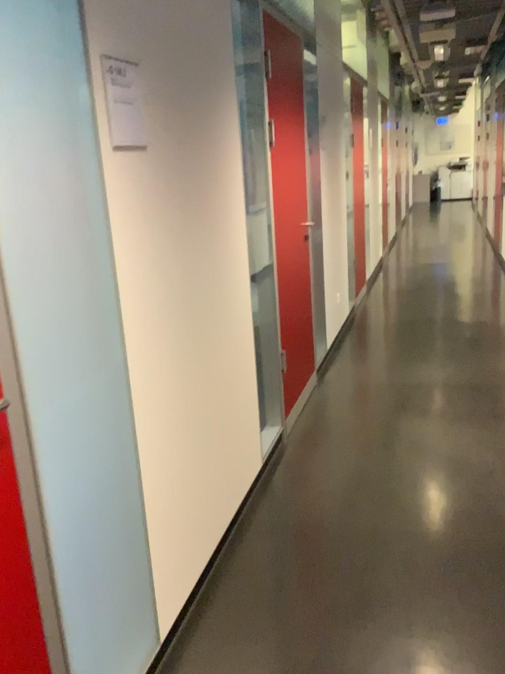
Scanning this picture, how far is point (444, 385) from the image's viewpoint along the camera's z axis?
4.39 meters

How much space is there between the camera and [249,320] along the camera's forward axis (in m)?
3.14

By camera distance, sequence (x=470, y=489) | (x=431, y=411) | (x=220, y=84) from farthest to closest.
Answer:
1. (x=431, y=411)
2. (x=470, y=489)
3. (x=220, y=84)

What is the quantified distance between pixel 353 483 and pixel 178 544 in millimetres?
1153

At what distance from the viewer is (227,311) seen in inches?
108

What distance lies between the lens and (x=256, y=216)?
3.45m

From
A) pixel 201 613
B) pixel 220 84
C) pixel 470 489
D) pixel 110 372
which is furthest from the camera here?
pixel 470 489

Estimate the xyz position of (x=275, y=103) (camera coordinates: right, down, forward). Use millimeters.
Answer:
(124, -1246, 3748)

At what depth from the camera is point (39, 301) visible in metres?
1.44

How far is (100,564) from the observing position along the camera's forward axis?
1686 millimetres

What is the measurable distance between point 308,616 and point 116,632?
718 mm

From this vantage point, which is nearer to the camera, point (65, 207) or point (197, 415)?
point (65, 207)

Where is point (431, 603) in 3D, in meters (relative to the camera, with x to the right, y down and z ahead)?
(0.58, 0.87, 2.26)

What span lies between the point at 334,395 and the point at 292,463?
1.06m

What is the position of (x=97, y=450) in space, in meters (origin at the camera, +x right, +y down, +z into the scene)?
(-0.38, 0.28, 1.69)

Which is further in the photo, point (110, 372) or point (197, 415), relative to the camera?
point (197, 415)

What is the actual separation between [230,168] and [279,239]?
3.51ft

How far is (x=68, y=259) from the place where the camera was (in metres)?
1.57

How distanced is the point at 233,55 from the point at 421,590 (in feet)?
7.48

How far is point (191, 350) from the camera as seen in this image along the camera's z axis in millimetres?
2320

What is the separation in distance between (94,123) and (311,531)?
1.77 m

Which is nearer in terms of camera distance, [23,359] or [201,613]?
[23,359]

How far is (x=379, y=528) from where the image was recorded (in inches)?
107
